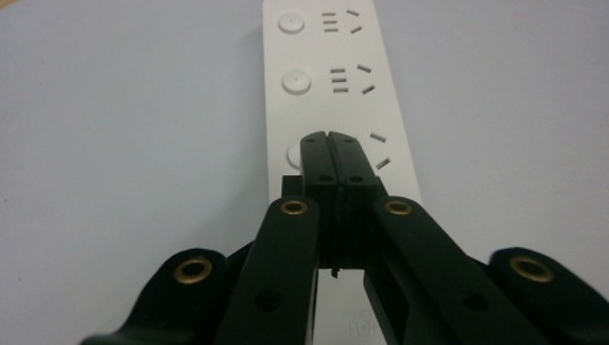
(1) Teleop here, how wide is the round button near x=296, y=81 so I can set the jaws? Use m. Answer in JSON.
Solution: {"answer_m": 0.014}
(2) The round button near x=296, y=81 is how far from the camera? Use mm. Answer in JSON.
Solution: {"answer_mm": 164}
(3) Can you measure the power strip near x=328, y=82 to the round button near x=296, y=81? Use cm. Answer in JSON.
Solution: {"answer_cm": 1.7}
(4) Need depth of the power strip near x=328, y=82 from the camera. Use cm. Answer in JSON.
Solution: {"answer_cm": 16.6}
